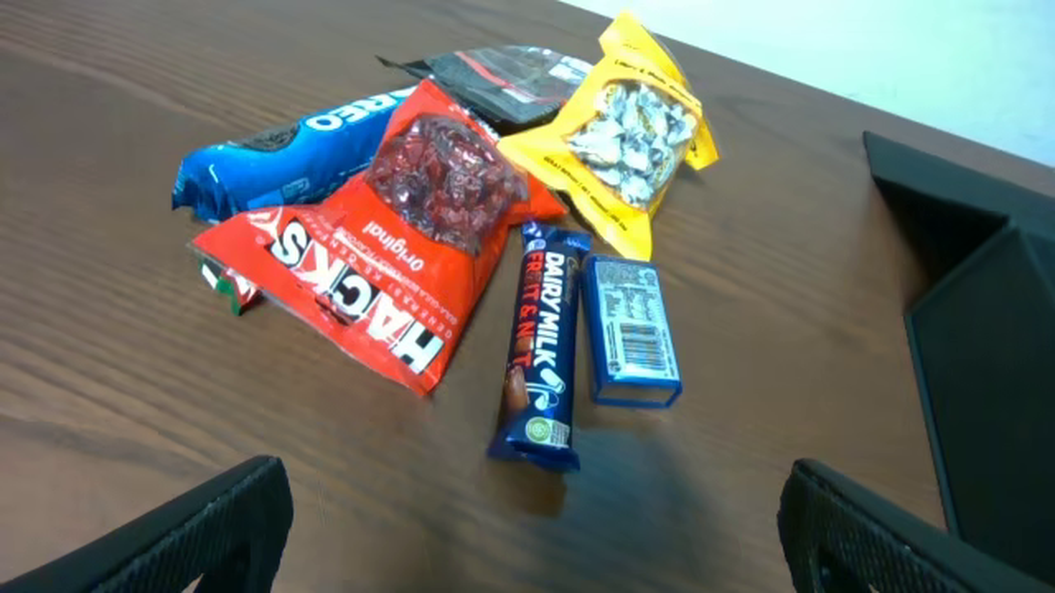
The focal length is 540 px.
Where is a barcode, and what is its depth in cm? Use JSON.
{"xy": [643, 346], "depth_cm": 25.1}
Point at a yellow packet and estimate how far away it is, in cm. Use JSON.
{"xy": [605, 154], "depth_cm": 31.0}
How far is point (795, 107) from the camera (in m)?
0.504
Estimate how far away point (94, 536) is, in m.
0.179
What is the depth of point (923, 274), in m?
0.375
